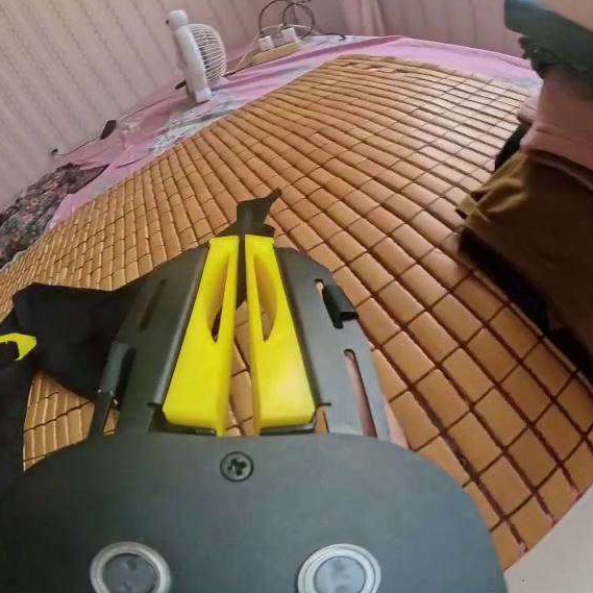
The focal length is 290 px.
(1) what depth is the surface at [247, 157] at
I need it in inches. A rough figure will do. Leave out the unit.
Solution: 17
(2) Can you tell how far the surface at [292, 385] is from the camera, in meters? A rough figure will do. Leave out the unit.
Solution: 0.07
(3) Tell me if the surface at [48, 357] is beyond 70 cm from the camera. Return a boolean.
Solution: false
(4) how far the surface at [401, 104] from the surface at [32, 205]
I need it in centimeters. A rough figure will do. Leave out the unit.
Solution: 100
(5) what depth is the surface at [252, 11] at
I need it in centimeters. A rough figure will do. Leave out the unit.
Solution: 116
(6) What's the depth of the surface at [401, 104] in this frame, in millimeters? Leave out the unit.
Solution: 393
